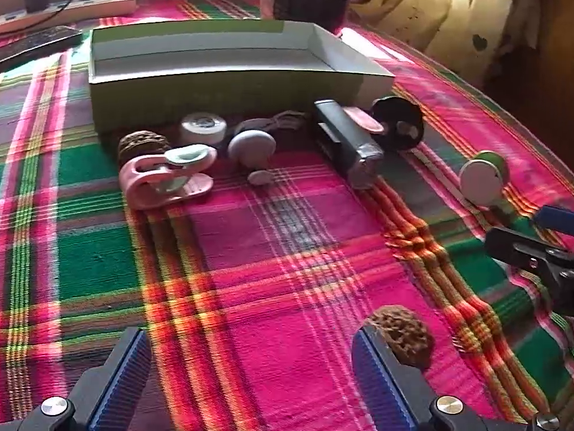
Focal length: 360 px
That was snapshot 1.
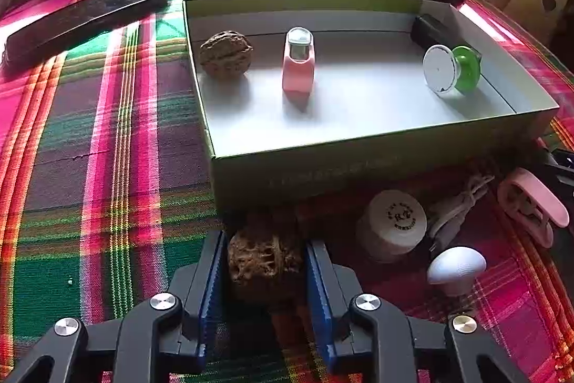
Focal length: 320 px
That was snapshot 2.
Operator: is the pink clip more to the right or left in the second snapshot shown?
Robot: right
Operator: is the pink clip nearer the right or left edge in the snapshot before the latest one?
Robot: left
